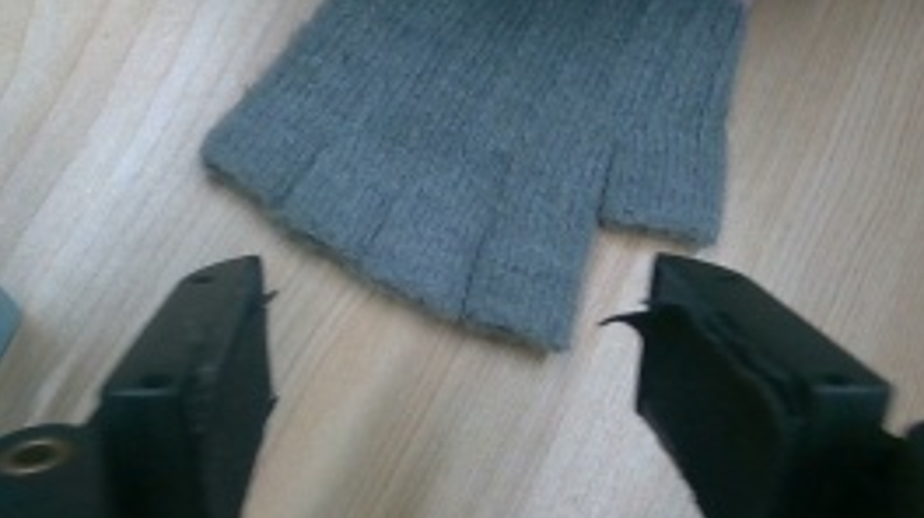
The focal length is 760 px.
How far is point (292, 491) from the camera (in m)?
0.160
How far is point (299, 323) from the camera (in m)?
0.169
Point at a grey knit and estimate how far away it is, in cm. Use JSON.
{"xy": [484, 110], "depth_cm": 18.5}
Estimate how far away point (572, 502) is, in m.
0.166
